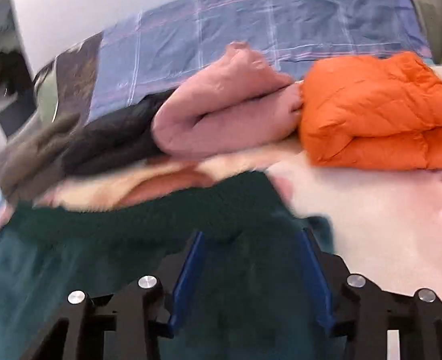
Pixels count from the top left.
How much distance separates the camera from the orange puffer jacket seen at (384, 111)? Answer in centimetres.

Approximately 20.6 centimetres

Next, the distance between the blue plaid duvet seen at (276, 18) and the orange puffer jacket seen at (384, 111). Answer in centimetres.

Approximately 83.4 centimetres

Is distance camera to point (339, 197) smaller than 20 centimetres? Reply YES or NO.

NO

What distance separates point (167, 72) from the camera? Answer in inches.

Approximately 36.9 inches

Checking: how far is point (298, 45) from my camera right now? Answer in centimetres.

Approximately 80.4 centimetres

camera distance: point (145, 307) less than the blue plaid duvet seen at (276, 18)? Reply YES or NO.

YES

